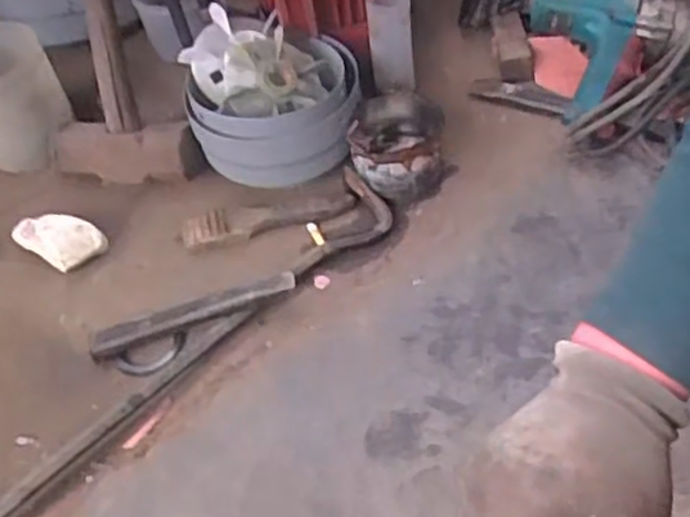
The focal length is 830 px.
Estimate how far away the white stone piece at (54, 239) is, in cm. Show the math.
Edge pixels: (11, 231), (109, 244)
Actual span ≈ 10.6 cm
Apparent span = √((109 − 11)² + (244 − 231)²) = 99 px
Distance = focal length × actual span / apparent span = 830 × 10.6 / 99 = 88.9 cm
